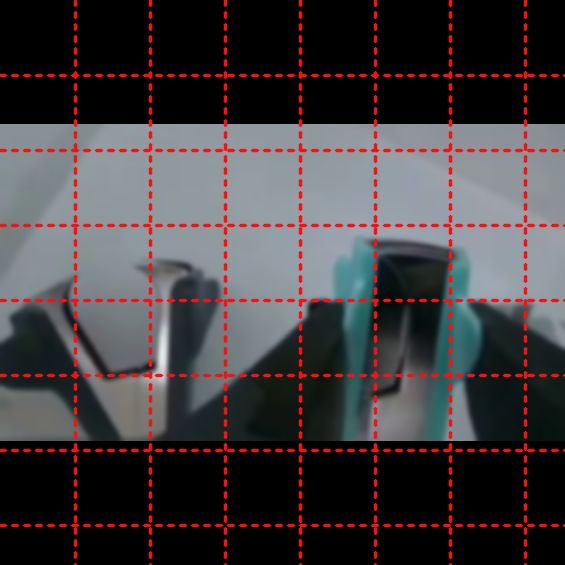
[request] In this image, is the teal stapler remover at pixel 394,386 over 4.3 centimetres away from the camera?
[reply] yes
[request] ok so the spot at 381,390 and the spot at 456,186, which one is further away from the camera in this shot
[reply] spot at 456,186
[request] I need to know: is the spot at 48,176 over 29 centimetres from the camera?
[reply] no
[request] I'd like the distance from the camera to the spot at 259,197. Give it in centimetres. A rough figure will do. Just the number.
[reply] 18
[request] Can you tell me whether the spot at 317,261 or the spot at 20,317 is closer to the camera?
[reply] spot at 20,317
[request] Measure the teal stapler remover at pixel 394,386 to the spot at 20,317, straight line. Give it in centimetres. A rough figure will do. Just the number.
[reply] 10
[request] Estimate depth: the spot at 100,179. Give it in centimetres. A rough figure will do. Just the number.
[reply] 18
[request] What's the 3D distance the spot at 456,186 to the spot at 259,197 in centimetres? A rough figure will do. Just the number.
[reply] 6
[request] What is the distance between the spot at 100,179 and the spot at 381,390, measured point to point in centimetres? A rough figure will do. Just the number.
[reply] 12
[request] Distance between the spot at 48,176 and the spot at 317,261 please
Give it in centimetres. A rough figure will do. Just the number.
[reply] 8
